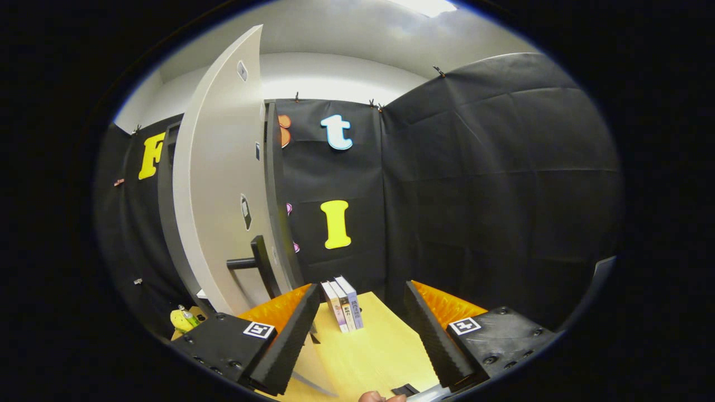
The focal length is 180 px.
Q1. Which one's further back, the surface at 479,230 or the surface at 348,106?
A: the surface at 348,106 B: the surface at 479,230
A1. A: the surface at 348,106

Q2. Tell me the distance between the camera and the surface at 357,275.
A: 107.2 cm B: 232.6 cm
A2. A: 107.2 cm

Q3. How far away does the surface at 313,149 sit from the point where this was shot?
A: 190.5 cm B: 91.6 cm
A3. B: 91.6 cm

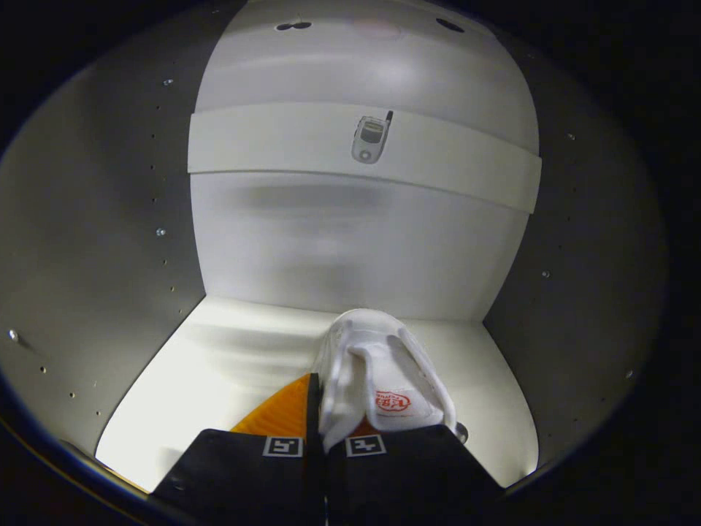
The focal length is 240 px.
Q4. Which one's further back, the small flip phone @ 371,139 or the surface at 432,262?
A: the small flip phone @ 371,139 B: the surface at 432,262
A4. B: the surface at 432,262

Q5. Tell me the distance between the camera and the bottom panel @ 231,365.
A: 32.6 cm B: 16.4 cm
A5. B: 16.4 cm

Q6. How far away does the surface at 414,179 sit from the point where this was shot?
A: 9.0 cm B: 18.2 cm
A6. B: 18.2 cm

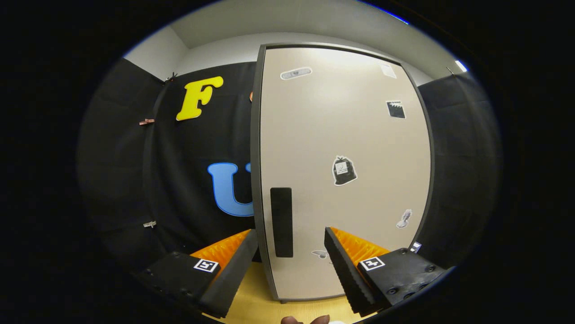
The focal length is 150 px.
Q7. Tell me the distance between the camera and the shoe cabinet door @ 342,170.
A: 21.7 cm B: 95.9 cm C: 35.7 cm D: 58.5 cm
A7. A: 21.7 cm

Q8. How far away does the black vertical handle @ 281,222 sit from the point where this was shot?
A: 21.3 cm B: 47.9 cm C: 32.0 cm
A8. A: 21.3 cm

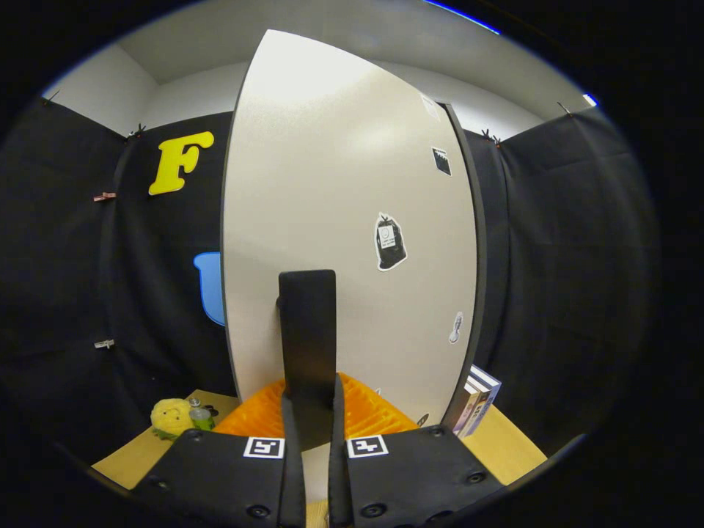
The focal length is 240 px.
Q9. Tell me the distance between the camera and the yellow plush toy @ 171,416.
A: 63.8 cm B: 36.0 cm C: 20.3 cm D: 11.5 cm
A9. B: 36.0 cm

Q10. How far away does the surface at 471,389 sit from the point where this was shot?
A: 23.1 cm B: 12.5 cm C: 42.6 cm
A10. C: 42.6 cm

